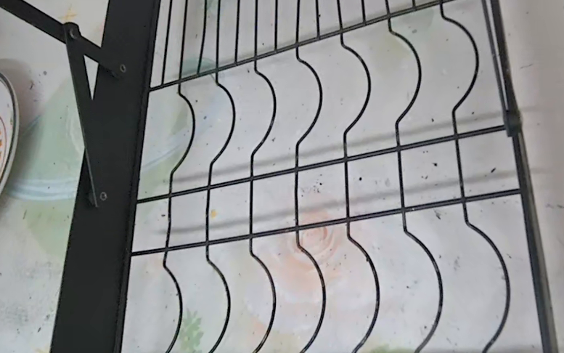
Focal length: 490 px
The estimated depth of the dish rack located at (74,338) from the camera is 0.328 meters.
Of the surface at (169,237) and the surface at (493,256), the one sitting further away is the surface at (169,237).
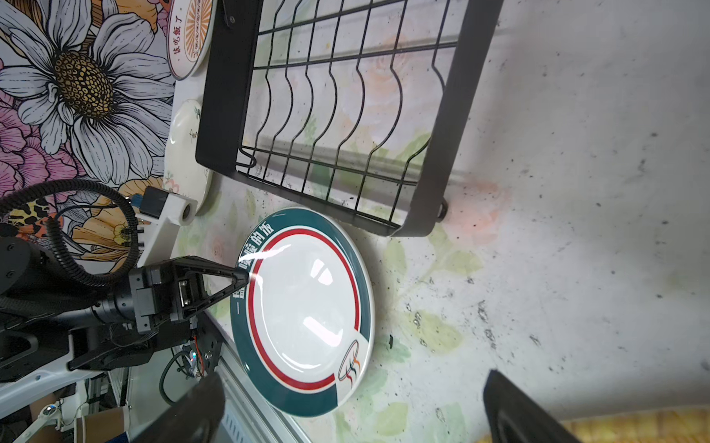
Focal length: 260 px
The estimated depth of the surface at (335,436) from the camera is 0.263 meters.
Of the surface at (544,15) and the surface at (357,45), the one sitting further away is the surface at (357,45).
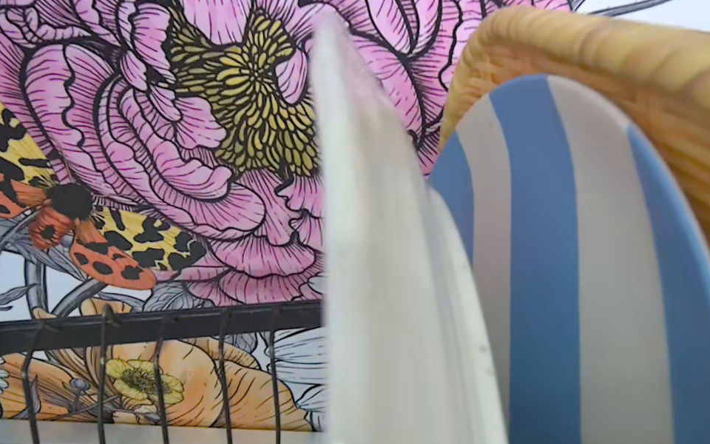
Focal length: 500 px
The estimated depth of the surface at (679,203) from the camera is 0.073 meters.
Of the surface at (28,251) and the surface at (127,126), the one sitting further away is the surface at (28,251).
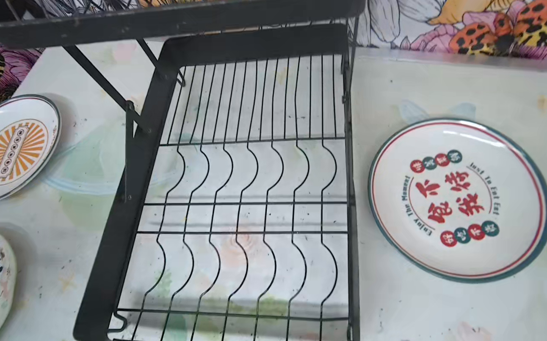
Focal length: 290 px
The estimated depth of the surface at (3,117) from the camera is 0.545 meters.
Of the Chinese-character plate located at (459,200) and the surface at (316,53), the one sitting further away is the surface at (316,53).
